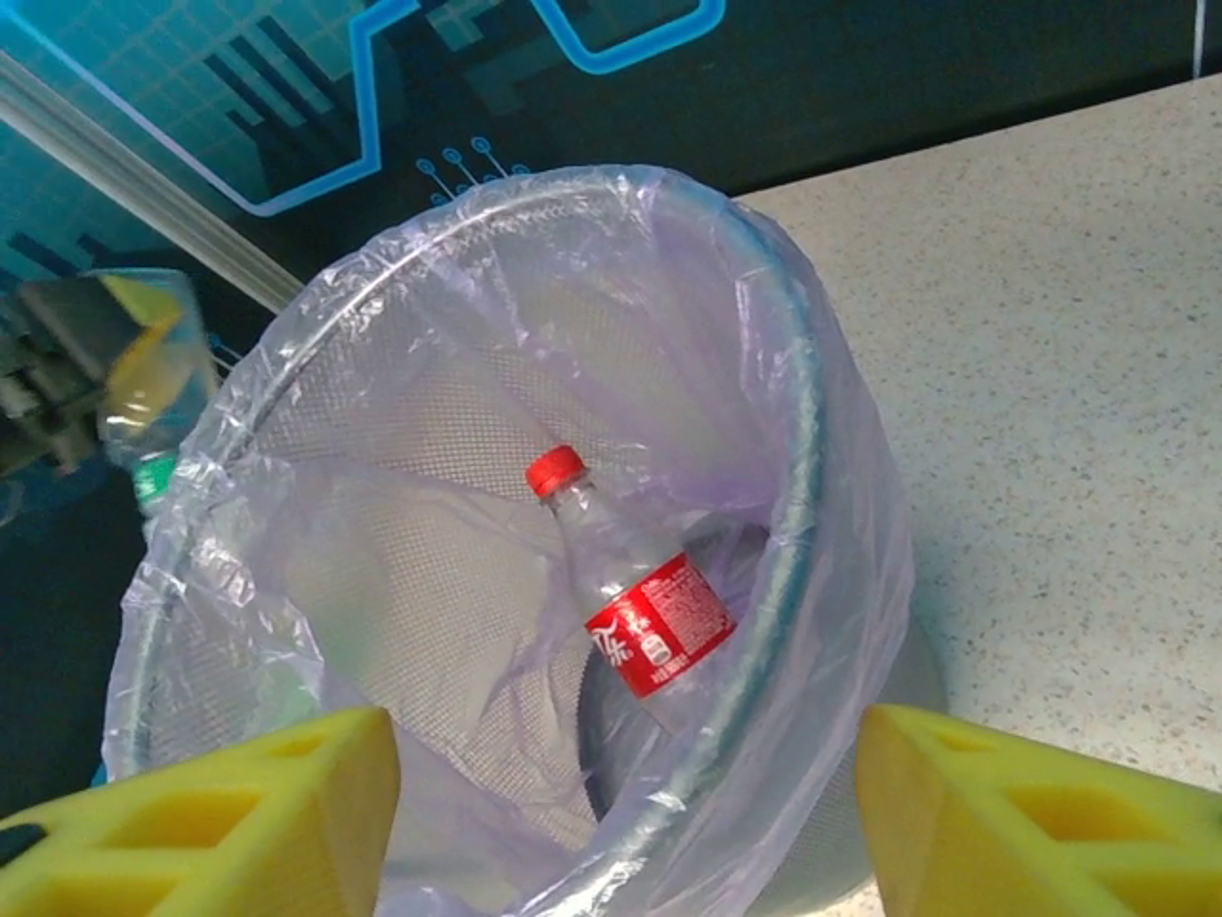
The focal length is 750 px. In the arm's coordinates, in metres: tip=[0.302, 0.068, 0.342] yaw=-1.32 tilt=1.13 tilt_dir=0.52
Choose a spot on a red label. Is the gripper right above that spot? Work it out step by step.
Red label: pixel (669, 621)
Spot straight below the gripper: (1000, 906)
Gap right in the picture ≈ -0.096 m
Gap up in the picture ≈ 0.111 m
Picture right, in the arm's axes = (cos(yaw), sin(yaw)) = (cos(-1.32), sin(-1.32)) = (0.248, -0.969)
Picture up, in the arm's axes = (-sin(yaw), cos(yaw)) = (0.969, 0.248)
Move = gap right × picture right + gap up × picture up = -0.096 × (0.248, -0.969) + 0.111 × (0.969, 0.248) = (0.084, 0.121) m
Goal = tip + move = (0.302, 0.068) + (0.084, 0.121) = (0.386, 0.189) m
Distance to move = √(0.084² + 0.121²) = 0.147 m
Lined up (within 0.02 m)? 0.147 ≥ 0.02, so no
